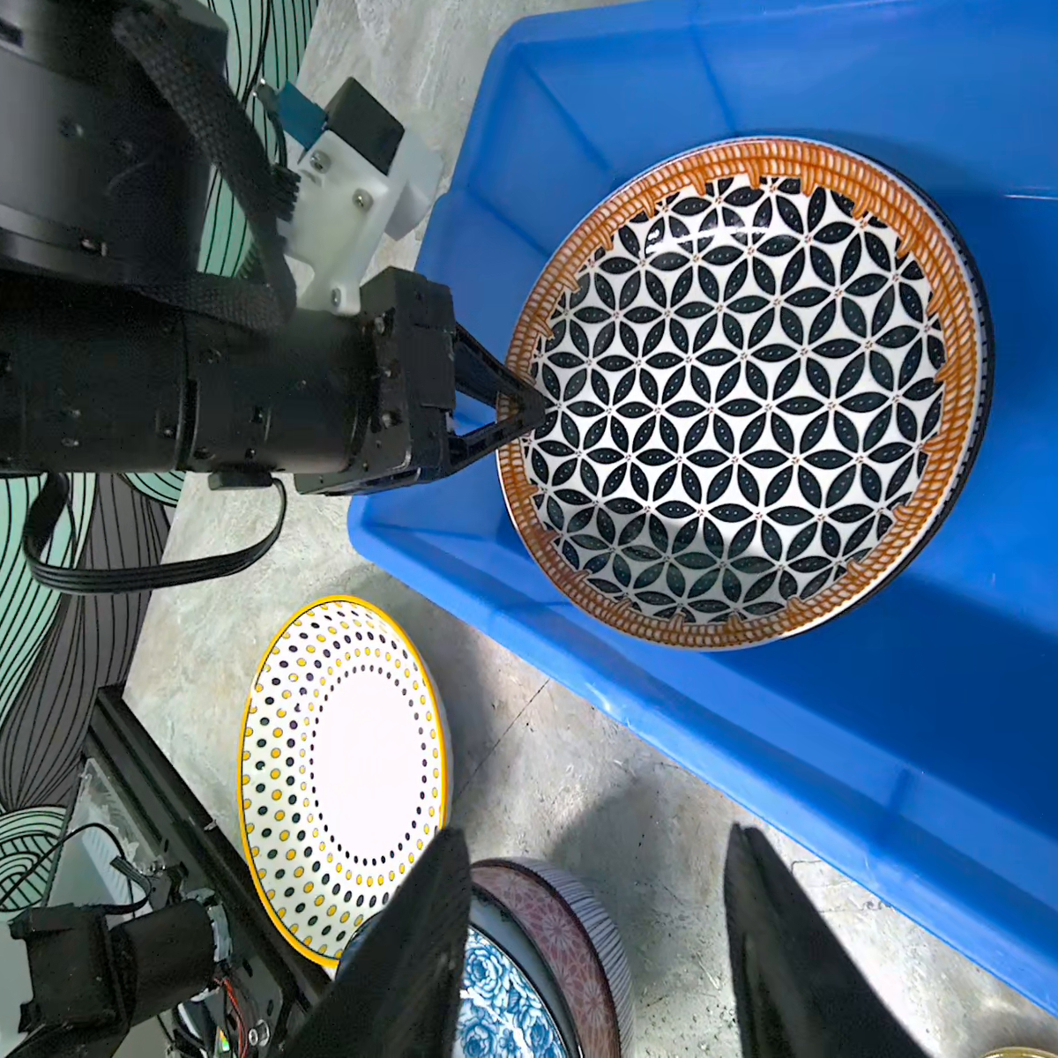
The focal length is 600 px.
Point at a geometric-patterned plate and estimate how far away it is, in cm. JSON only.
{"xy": [754, 343], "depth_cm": 27.2}
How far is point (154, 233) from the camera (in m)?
0.150
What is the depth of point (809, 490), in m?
0.253
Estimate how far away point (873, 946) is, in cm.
24.1
